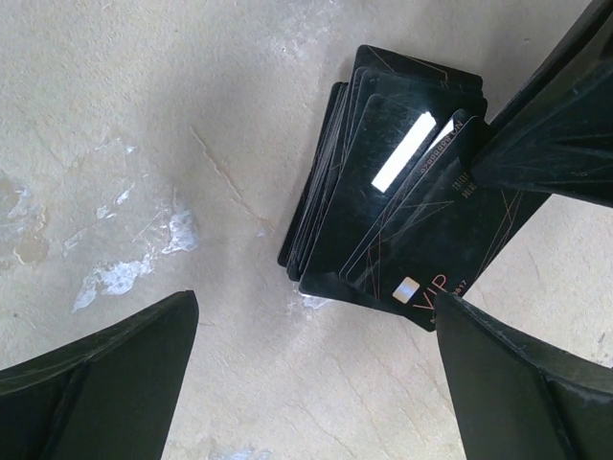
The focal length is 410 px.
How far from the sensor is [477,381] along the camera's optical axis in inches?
3.98

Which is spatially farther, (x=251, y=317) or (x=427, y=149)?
(x=251, y=317)

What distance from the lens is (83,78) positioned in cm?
16.4

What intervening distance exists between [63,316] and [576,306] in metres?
0.26

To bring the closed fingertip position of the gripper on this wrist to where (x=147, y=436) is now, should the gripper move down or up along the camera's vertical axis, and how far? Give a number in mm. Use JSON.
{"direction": "down", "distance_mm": 28}

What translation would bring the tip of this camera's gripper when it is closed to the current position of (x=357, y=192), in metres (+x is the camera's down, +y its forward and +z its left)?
(-0.041, 0.016, -0.018)

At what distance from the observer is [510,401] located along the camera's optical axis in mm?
83

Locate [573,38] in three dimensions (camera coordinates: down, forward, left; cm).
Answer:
(-5.9, 12.0, -8.2)

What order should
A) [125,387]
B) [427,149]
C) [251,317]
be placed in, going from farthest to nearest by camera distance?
1. [251,317]
2. [427,149]
3. [125,387]

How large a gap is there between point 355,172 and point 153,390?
10.2cm

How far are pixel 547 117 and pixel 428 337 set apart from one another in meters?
0.13

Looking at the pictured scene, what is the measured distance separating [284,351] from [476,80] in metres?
0.15

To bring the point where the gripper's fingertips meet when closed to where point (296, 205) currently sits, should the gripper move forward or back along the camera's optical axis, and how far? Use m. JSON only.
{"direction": "forward", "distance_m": 0.039}

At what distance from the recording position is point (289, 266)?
0.601ft

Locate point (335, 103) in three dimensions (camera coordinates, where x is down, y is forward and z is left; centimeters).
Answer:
(-5.3, 17.2, -1.3)

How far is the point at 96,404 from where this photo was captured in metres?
0.09

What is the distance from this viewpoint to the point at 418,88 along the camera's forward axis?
0.509 ft

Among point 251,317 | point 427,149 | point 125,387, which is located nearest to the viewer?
point 125,387

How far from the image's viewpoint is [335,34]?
6.59 inches

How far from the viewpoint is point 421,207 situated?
0.548 ft

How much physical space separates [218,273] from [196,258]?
12 mm

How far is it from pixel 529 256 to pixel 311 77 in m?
0.14

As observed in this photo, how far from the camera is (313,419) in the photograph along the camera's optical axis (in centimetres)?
22.4

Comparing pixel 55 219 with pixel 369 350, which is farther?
pixel 369 350

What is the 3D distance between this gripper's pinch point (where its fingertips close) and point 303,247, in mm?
32

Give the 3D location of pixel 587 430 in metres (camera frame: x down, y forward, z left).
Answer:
(0.030, 0.057, -0.041)

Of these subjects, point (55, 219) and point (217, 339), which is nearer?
point (55, 219)
